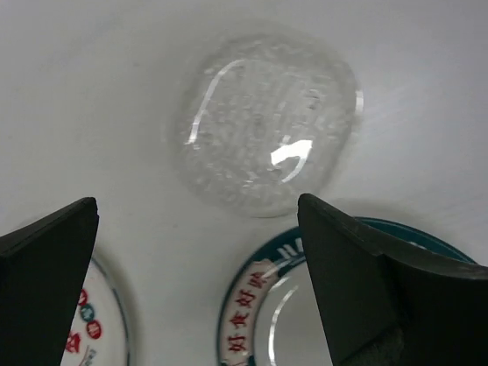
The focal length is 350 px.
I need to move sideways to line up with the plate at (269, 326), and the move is 5.1 centimeters right.
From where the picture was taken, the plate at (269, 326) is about 26.1 centimeters away.
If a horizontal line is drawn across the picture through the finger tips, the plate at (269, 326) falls below it.
